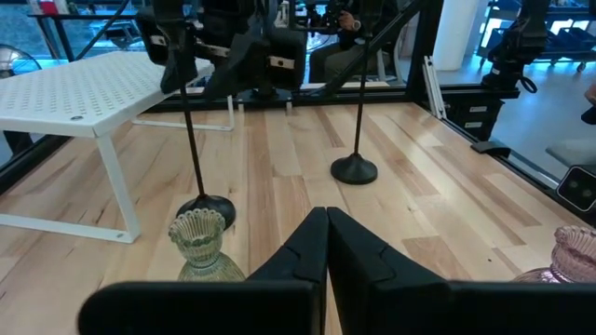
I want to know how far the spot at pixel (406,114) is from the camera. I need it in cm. 65.3 cm
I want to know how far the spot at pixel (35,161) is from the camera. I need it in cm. 45.8 cm
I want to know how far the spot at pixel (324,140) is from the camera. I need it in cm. 54.6 cm
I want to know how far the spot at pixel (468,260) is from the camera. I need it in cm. 30.6 cm
